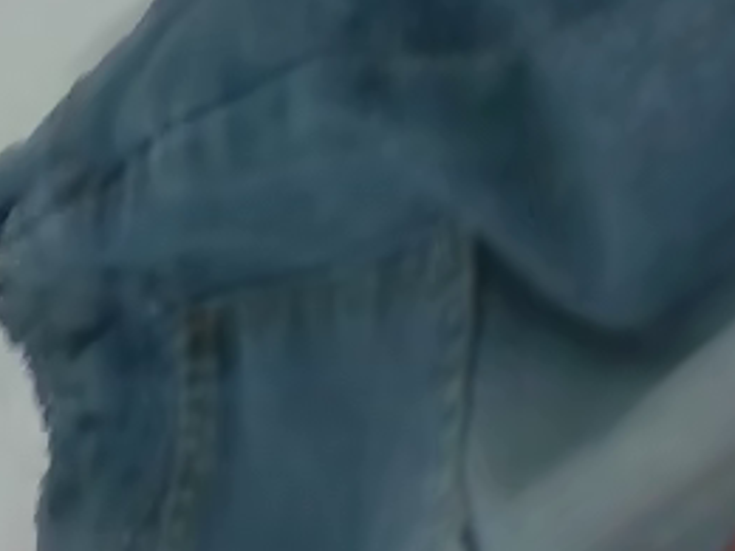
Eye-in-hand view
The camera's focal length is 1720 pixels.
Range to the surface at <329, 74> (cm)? Maybe 28.1 cm.
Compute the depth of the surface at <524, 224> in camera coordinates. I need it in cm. Roughly 26.2 cm from the viewpoint.
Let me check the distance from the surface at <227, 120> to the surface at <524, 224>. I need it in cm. Close to 6.0 cm.
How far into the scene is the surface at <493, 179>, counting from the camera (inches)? 10.4 in or so.
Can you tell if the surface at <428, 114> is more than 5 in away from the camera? Yes
